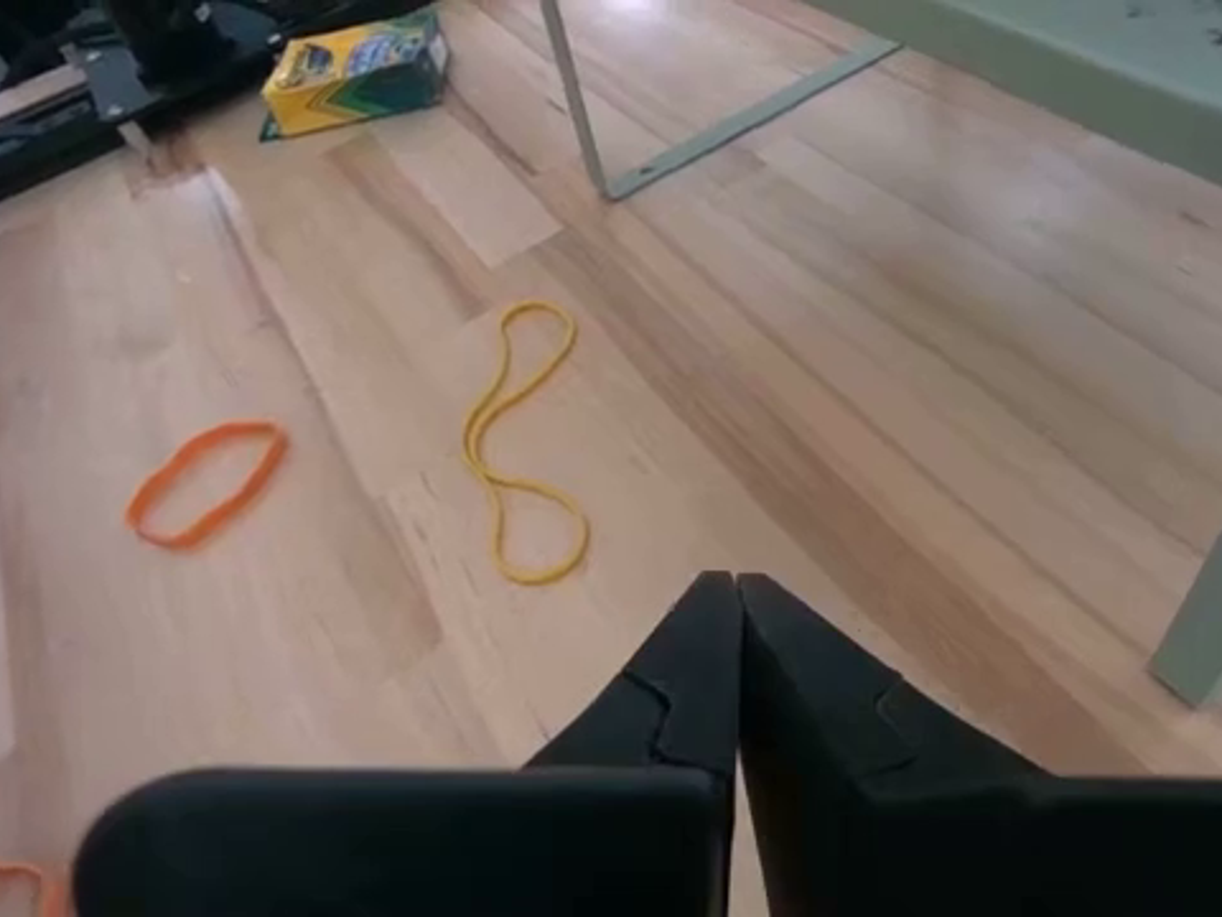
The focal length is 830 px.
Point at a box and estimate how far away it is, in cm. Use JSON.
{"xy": [365, 72], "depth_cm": 47.7}
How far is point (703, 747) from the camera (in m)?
0.062
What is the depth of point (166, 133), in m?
0.536
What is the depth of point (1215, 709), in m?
0.214
